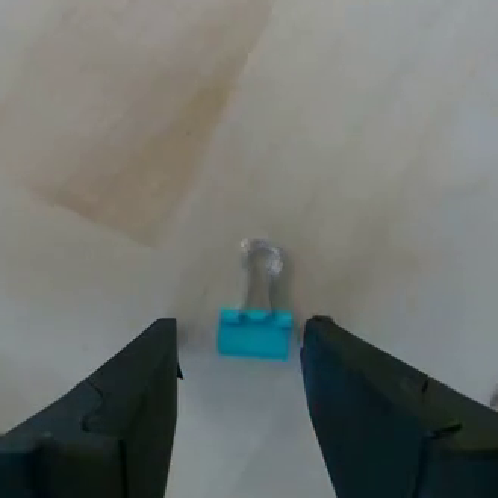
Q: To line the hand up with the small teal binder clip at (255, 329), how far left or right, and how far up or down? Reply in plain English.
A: 1 millimeter right and 5 millimeters up to line up with the small teal binder clip at (255, 329).
